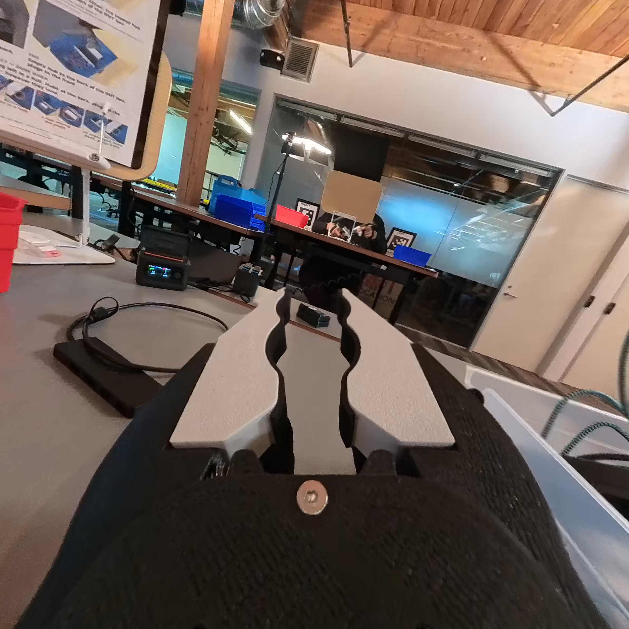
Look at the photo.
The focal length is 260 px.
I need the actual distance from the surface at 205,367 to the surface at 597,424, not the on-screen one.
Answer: 29.4 centimetres.
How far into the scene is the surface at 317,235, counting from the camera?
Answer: 163.8 centimetres.
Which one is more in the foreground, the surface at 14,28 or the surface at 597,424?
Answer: The surface at 597,424.
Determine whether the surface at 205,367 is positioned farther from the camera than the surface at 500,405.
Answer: No.
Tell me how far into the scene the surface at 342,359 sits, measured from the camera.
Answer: 40.7 centimetres.
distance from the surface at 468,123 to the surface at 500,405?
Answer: 418.9 centimetres.
